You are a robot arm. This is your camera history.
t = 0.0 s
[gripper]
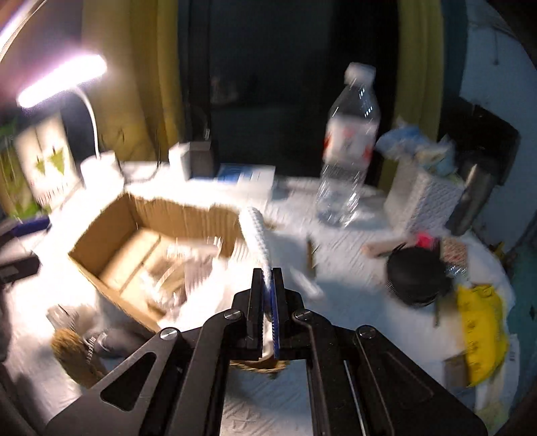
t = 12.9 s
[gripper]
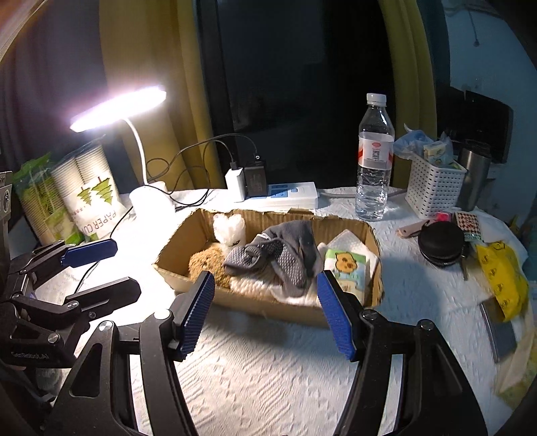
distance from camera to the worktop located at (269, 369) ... 6.9 in
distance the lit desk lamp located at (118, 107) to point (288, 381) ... 15.9 in
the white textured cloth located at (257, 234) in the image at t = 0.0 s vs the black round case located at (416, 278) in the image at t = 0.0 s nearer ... the white textured cloth
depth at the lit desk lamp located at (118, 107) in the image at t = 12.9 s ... 8.2 in
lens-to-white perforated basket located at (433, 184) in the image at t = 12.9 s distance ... 11.0 in
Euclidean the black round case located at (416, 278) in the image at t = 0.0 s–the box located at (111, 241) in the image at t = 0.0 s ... 15.3 in
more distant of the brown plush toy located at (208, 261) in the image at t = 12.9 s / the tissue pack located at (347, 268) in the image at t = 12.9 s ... the brown plush toy
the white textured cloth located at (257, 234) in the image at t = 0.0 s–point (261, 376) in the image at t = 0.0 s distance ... 5.1 in
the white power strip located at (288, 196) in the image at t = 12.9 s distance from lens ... 15.9 in
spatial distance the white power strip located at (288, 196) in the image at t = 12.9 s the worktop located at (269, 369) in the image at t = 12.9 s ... 12.2 in
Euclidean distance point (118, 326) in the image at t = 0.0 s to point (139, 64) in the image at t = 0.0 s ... 22.2 in
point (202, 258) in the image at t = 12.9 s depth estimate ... 10.6 in
